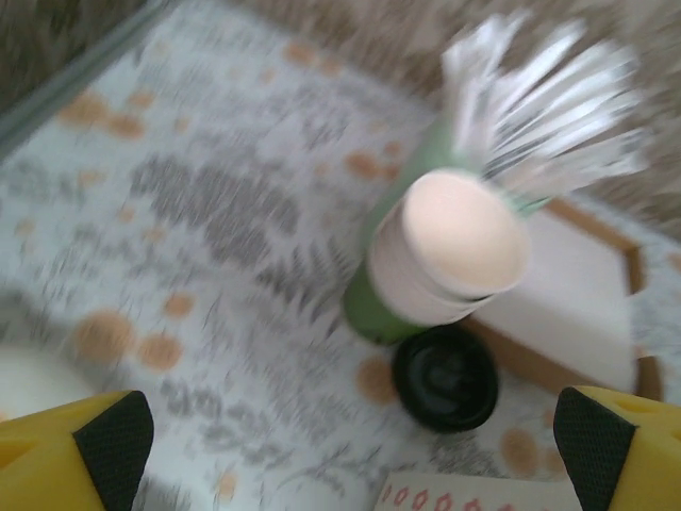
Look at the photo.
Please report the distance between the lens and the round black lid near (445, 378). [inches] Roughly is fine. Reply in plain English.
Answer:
Relative to the camera, the round black lid near (445, 378) sits at a depth of 14 inches.
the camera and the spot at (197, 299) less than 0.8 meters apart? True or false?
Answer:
True.
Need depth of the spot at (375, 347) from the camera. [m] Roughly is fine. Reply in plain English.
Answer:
From the viewpoint of this photo, the spot at (375, 347) is 0.37 meters away.
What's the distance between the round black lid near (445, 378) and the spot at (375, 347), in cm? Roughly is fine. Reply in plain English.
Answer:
The round black lid near (445, 378) and the spot at (375, 347) are 7 centimeters apart.
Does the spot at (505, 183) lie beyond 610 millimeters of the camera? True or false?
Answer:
False.
